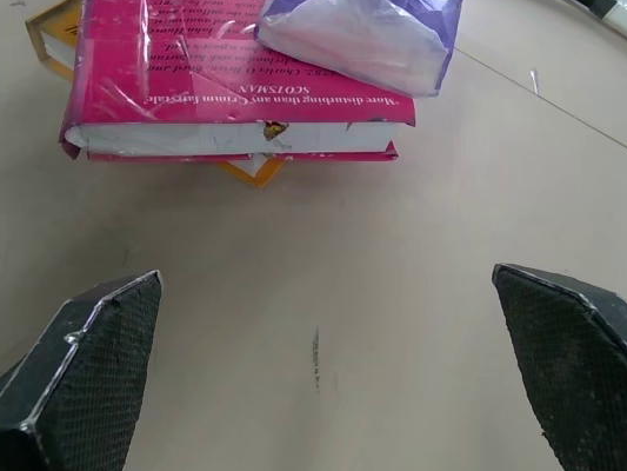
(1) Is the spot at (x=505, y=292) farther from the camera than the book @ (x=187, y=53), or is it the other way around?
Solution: The book @ (x=187, y=53) is further.
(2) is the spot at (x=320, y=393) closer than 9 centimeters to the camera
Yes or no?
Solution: No
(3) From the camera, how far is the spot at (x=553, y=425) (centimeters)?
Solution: That's 8.2 centimeters.
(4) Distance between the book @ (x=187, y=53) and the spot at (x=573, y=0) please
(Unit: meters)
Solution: approx 0.411 meters
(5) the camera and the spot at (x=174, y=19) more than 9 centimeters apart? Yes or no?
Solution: Yes
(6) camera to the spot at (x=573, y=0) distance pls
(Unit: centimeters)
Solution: Maybe 44.6 centimeters.
